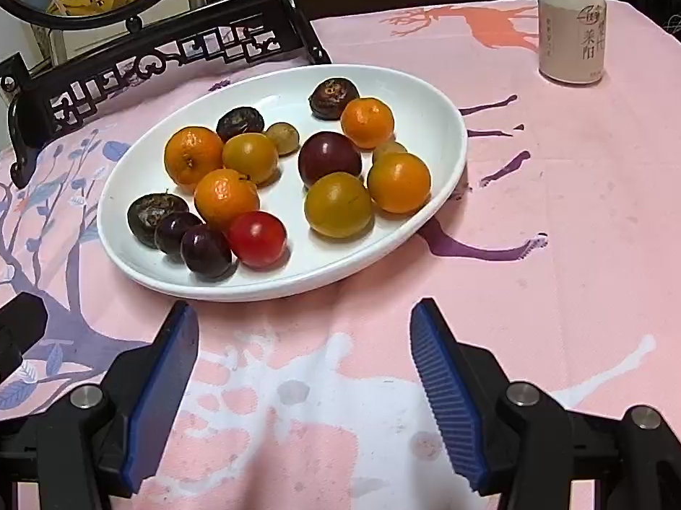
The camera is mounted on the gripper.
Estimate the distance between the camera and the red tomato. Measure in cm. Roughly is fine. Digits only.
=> 24
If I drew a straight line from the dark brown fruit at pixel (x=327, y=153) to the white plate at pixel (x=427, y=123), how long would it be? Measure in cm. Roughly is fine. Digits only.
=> 8
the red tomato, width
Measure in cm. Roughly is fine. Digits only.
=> 3
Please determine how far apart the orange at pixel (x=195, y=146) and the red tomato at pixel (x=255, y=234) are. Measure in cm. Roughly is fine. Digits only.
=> 10
